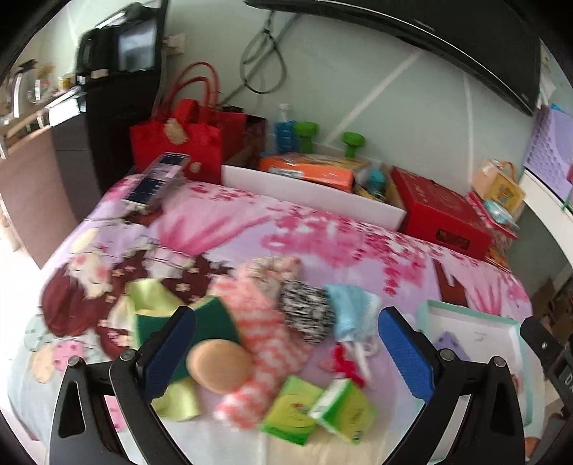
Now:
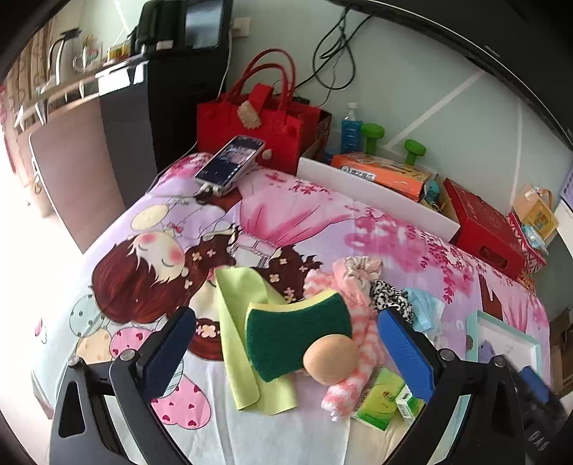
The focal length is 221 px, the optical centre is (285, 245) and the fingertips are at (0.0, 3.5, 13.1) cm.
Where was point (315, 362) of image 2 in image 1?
[197, 369]
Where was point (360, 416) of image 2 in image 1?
[265, 430]
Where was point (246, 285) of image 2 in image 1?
[154, 296]
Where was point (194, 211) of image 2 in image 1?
[120, 231]
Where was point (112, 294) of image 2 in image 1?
[54, 312]
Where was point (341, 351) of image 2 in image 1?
[219, 358]
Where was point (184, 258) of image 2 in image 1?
[109, 275]
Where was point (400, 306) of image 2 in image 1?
[312, 306]
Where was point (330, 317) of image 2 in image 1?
[208, 321]
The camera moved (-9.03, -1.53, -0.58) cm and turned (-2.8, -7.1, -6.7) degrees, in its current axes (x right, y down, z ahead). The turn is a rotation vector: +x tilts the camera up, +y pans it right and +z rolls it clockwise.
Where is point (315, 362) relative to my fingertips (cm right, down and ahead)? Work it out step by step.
In image 1: (197, 369)
Lens distortion: too large to triangulate
Depth ≈ 17.1 cm
Right of the camera ≈ 2.6 cm
Down from the camera ≈ 10.1 cm
From the fingertips = (right, down, depth) - fingertips = (2.6, 10.1, 17.1) - (0.0, 3.5, 13.1) = (2.6, 6.6, 4.0) cm
Between the fingers? no
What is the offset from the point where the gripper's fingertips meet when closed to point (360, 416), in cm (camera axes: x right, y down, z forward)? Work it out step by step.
In image 1: (265, 430)
Lens distortion: too large to triangulate
Depth ≈ 15.7 cm
Right of the camera ≈ 7.3 cm
Down from the camera ≈ 16.6 cm
From the fingertips = (right, down, depth) - fingertips = (7.3, 16.6, 15.7) - (0.0, 3.5, 13.1) = (7.3, 13.1, 2.6) cm
Between the fingers? no
